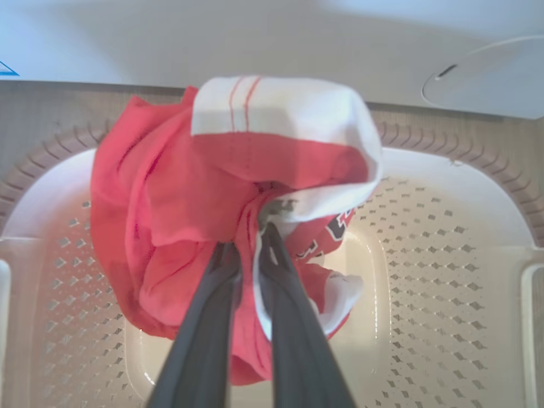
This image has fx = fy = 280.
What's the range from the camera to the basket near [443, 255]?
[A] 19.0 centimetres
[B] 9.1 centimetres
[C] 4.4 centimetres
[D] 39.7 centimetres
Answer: [A]
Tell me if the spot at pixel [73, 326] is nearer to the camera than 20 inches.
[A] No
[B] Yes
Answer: [B]
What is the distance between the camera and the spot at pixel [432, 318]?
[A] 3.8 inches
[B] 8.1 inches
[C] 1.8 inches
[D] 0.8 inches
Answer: [B]
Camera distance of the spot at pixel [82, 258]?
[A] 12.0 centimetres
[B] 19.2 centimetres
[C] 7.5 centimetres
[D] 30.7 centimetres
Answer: [B]
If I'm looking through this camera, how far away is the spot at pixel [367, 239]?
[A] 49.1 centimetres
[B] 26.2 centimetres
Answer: [B]
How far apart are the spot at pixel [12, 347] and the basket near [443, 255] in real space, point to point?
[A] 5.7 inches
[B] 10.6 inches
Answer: [B]
